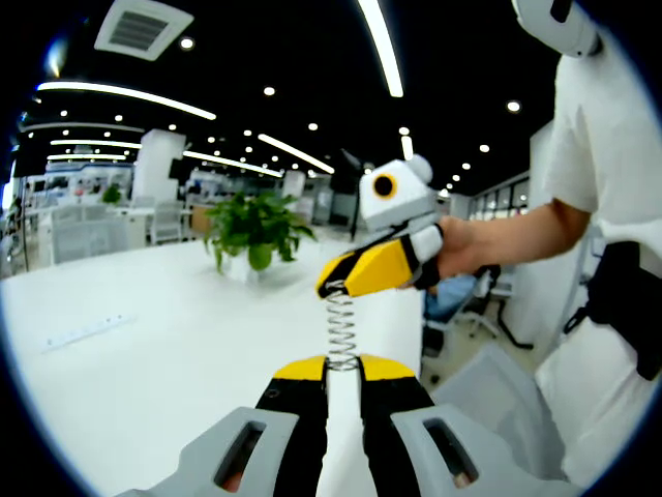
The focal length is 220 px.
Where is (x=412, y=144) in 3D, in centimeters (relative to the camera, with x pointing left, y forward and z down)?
(-158.5, 417.0, -235.1)

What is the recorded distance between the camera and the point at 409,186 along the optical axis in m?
0.204

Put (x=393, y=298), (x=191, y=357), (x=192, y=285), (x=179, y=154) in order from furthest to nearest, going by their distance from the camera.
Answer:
(x=179, y=154), (x=393, y=298), (x=192, y=285), (x=191, y=357)

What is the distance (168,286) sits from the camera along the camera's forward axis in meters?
0.503

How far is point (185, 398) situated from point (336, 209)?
519.3 cm

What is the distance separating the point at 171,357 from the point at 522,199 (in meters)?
5.159

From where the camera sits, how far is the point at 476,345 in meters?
1.729

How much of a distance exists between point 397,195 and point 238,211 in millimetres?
529

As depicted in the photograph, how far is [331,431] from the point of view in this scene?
0.222m

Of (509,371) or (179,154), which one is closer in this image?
(509,371)

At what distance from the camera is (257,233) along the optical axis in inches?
23.62

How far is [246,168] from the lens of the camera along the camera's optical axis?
554.4cm

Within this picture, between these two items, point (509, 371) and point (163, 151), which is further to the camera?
point (163, 151)

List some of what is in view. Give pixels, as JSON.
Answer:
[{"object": "spring", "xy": [338, 326]}]

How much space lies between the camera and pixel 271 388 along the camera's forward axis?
0.072 meters

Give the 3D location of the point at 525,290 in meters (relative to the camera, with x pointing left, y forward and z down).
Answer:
(-2.000, 1.697, 0.399)

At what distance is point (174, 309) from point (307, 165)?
19.101 feet

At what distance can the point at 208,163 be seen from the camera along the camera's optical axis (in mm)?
4935
